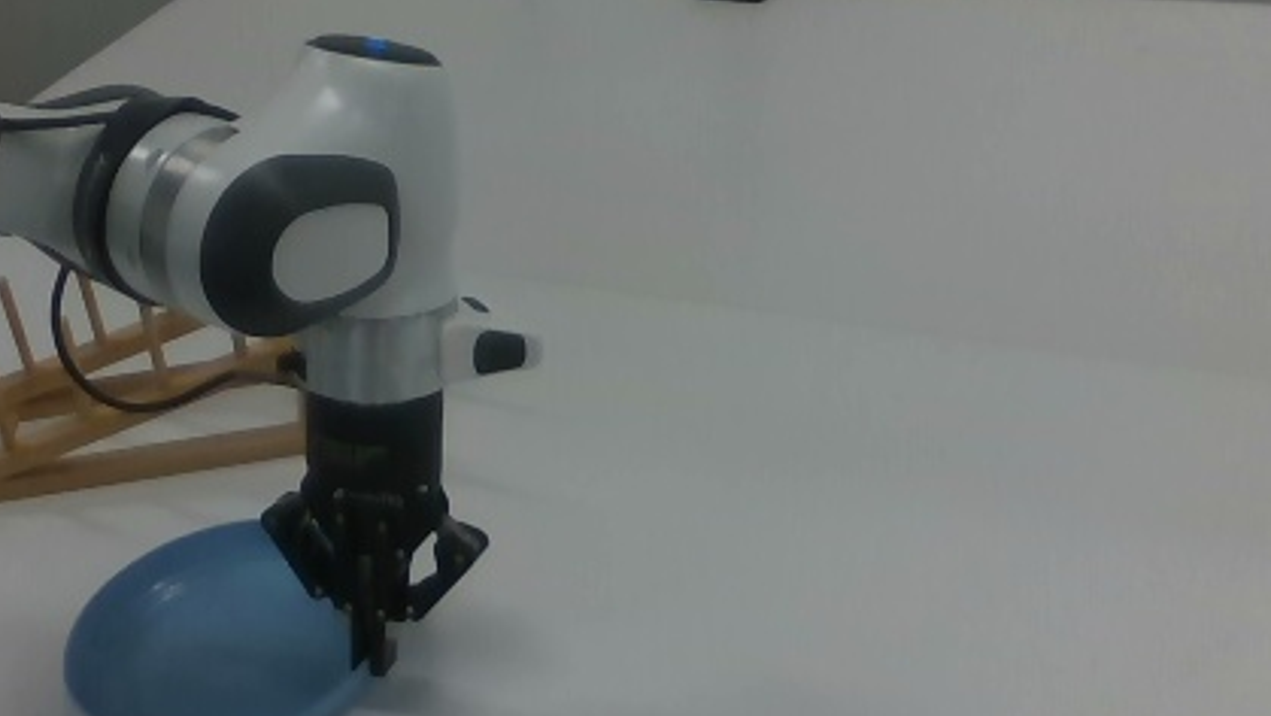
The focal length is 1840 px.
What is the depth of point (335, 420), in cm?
95.4
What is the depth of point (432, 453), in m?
0.977
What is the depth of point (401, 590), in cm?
102.9
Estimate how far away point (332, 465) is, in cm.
96.5
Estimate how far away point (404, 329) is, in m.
0.927
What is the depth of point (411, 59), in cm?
88.8
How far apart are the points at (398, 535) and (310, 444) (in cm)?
7.1
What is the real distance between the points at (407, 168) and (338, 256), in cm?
6.6
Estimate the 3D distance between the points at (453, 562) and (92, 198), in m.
0.275
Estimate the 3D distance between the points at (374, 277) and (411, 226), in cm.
3.7
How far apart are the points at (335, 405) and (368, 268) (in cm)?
11.5
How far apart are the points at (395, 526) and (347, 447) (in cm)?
6.1
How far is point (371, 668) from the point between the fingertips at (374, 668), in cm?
1.3
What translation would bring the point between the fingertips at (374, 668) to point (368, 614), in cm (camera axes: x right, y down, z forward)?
-0.3, -3.3, -1.2
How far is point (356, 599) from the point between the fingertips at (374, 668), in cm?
5.2
